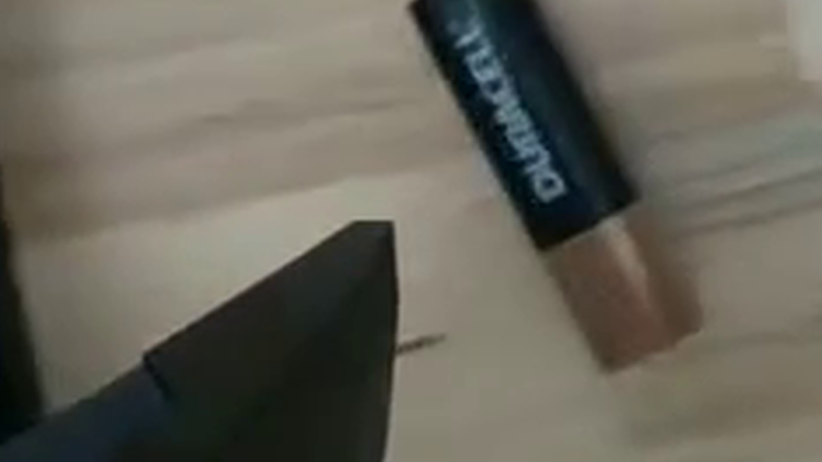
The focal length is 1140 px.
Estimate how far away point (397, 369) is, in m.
0.147
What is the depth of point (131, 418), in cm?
6.8
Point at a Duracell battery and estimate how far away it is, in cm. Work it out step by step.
Location: (480, 19)
Endpoints: (506, 189), (605, 136)
Size in the image = √((605 - 506)² + (189 - 136)²) = 112 px
Real size ≈ 1.3 cm
Depth = focal length · real size / size in the image = 1140 · 1.3 / 112 = 13.2 cm
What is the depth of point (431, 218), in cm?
14.4
